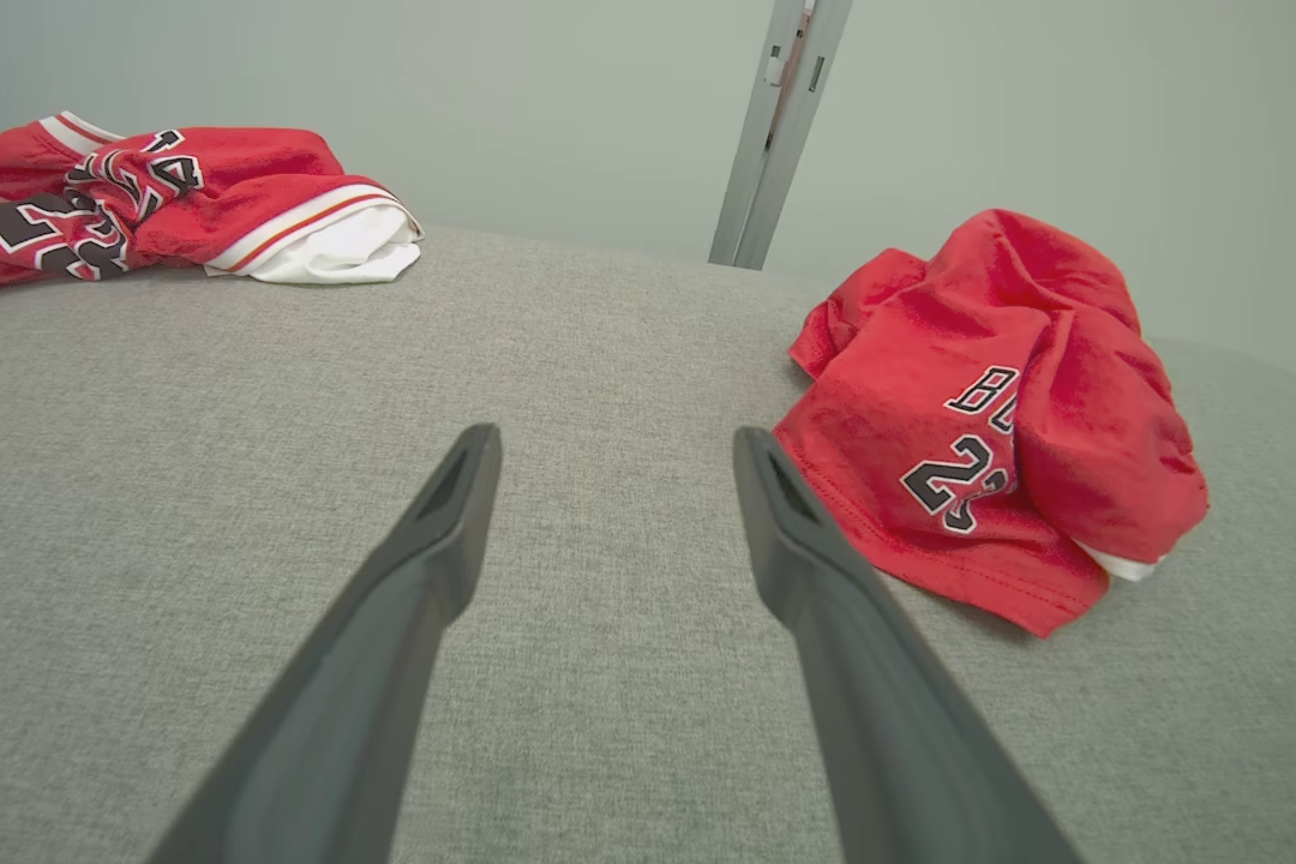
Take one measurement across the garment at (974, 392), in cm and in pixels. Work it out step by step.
Real size ≈ 17.2 cm
Endpoints: (879, 254), (1107, 586)
Size in the image = sqrt((1107 - 879)^2 + (586 - 254)^2) = 403 px
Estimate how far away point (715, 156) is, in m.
0.690
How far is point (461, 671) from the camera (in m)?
0.176
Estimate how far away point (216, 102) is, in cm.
65.5
